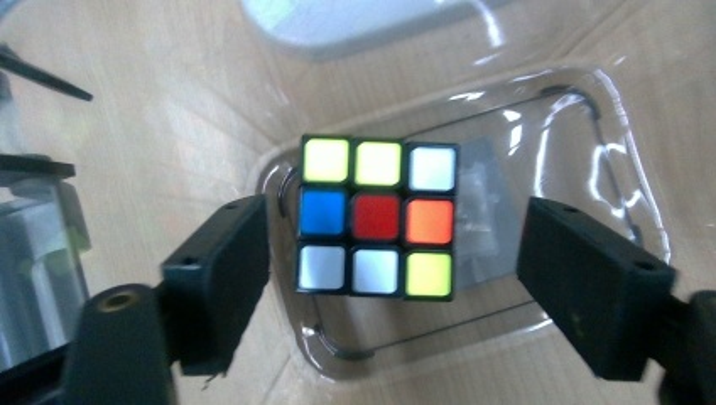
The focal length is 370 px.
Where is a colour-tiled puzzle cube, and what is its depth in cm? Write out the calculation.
Position in the image: (379, 184)
Edges: (373, 295), (382, 140)
Apparent size = √((382 - 373)² + (295 - 140)²) = 155 px
True size ≈ 5.4 cm
Distance from the camera = focal length · true size / apparent size = 370 · 5.4 / 155 = 12.9 cm
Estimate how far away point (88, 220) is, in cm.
19.3
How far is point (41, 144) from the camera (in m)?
0.20
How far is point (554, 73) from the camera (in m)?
0.19
